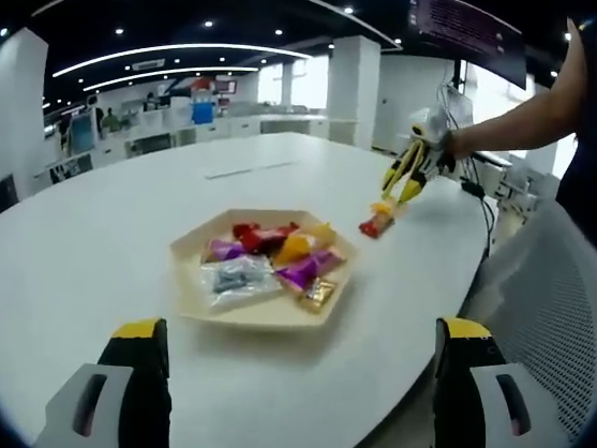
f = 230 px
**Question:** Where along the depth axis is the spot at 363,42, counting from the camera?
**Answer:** ~316.4 cm

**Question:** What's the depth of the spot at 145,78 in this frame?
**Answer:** ~435.0 cm

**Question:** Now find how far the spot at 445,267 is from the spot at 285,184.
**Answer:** ~37.6 cm

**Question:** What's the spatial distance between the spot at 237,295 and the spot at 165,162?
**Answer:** ~72.3 cm

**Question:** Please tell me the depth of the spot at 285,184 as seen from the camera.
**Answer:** ~51.8 cm

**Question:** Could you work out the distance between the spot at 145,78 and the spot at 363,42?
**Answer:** ~580.0 cm

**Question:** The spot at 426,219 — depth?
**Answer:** ~40.3 cm

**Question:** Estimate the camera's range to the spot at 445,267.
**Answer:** ~27.4 cm

